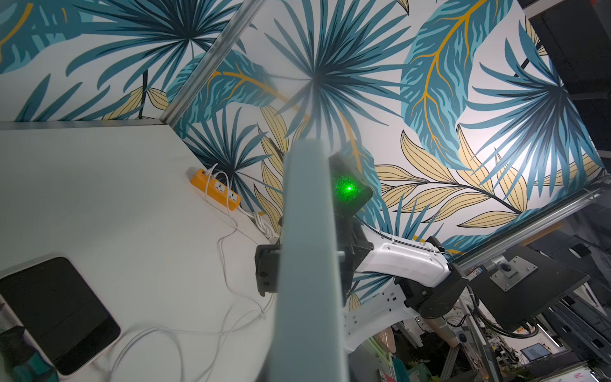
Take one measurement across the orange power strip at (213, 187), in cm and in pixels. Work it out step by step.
Actual size ~ 15.8 cm
Endpoints: (194, 175), (238, 205)
Size in pixels = sqrt((238 - 194)**2 + (205 - 175)**2) = 53 px
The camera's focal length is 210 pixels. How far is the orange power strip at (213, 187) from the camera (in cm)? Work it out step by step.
Depth = focal length * actual size / size in pixels = 210 * 15.8 / 53 = 62.6 cm
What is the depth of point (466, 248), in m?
0.74
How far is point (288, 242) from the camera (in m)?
0.07
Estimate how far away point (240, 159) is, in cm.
77.3
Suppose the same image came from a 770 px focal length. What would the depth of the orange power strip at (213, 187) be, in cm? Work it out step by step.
Depth = focal length * actual size / size in pixels = 770 * 15.8 / 53 = 229.5 cm
